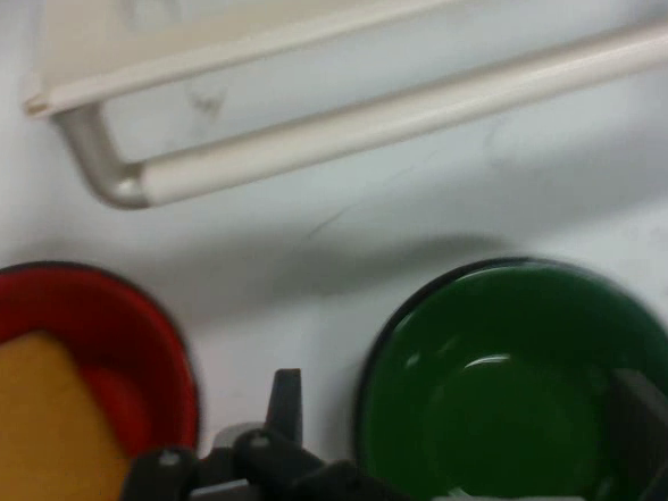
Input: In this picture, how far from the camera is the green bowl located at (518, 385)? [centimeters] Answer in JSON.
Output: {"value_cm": 37.2}
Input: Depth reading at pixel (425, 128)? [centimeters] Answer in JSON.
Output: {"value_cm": 29.4}
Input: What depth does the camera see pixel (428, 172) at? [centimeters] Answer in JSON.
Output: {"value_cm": 41.3}
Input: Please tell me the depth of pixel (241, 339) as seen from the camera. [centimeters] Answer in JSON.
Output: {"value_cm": 39.3}
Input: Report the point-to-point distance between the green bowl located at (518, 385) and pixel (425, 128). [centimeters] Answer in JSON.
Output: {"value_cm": 16.0}
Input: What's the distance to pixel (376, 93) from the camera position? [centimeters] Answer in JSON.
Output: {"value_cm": 42.6}
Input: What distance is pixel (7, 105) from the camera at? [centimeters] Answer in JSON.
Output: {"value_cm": 43.5}
